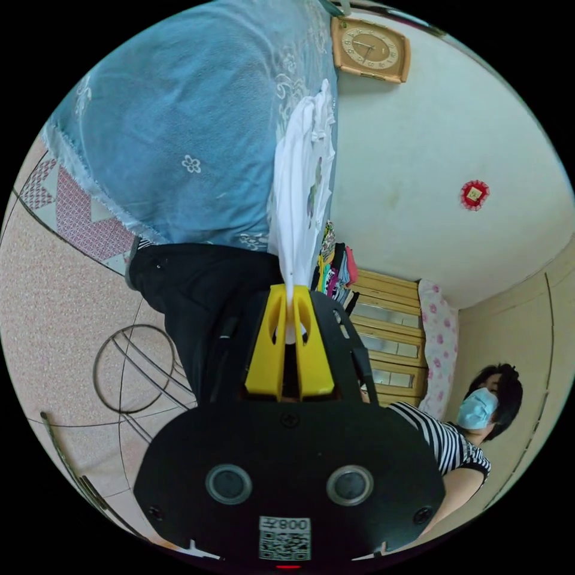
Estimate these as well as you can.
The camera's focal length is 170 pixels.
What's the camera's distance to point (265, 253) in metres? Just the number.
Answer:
0.33
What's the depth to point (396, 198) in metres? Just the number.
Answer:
1.20
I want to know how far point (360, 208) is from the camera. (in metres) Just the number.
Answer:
1.47
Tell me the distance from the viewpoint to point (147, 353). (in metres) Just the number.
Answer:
0.67
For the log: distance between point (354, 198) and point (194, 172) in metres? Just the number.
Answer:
1.62
